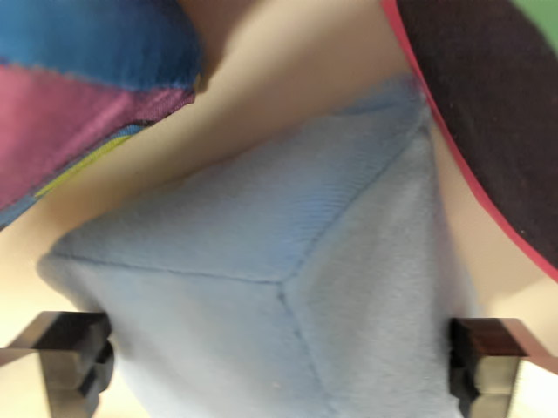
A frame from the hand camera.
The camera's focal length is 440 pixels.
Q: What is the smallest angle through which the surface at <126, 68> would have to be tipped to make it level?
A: around 88 degrees
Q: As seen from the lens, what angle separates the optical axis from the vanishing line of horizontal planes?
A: around 72 degrees
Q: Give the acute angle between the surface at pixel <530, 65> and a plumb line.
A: around 2 degrees
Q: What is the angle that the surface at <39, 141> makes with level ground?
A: around 85 degrees
